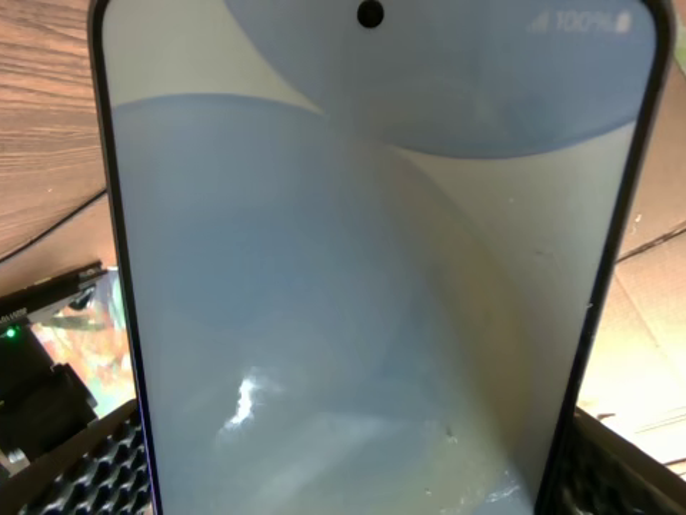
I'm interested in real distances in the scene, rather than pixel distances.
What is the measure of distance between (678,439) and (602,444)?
100.2cm

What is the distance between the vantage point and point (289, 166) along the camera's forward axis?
63 millimetres

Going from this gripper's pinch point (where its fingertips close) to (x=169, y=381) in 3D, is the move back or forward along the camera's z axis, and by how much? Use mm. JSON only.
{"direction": "back", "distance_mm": 20}

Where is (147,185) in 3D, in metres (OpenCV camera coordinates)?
(-0.028, -0.010, 0.064)

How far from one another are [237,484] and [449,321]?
0.048 metres

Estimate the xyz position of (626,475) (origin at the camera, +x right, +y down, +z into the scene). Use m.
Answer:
(0.040, 0.031, 0.067)

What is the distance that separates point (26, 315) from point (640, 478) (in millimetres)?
555

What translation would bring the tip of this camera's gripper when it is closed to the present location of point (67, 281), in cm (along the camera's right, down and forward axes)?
(-32.6, -0.6, 44.8)

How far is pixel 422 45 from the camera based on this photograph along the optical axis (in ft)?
0.185

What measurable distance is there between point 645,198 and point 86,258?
2.701 feet

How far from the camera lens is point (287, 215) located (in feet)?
0.214

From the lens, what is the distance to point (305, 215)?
0.065 metres

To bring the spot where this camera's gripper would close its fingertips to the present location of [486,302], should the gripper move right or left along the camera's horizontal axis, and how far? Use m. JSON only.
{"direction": "right", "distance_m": 0.026}

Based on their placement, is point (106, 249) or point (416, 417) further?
point (106, 249)

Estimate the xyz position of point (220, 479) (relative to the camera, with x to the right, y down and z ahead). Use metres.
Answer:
(-0.022, 0.040, 0.082)

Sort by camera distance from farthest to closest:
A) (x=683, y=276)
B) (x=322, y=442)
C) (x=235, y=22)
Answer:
(x=683, y=276), (x=322, y=442), (x=235, y=22)

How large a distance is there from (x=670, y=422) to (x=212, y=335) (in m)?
1.022

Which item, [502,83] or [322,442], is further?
[322,442]

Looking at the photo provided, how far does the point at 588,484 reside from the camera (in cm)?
7.6

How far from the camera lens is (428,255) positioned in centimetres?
6.7

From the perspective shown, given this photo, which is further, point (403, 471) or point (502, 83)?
point (403, 471)

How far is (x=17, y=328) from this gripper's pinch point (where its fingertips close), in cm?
49.1

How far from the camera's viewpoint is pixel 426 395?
0.245 feet

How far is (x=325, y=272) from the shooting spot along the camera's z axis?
6.8 centimetres

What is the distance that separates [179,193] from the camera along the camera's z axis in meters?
0.065

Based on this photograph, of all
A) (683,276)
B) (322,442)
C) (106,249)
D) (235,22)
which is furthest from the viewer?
(683,276)
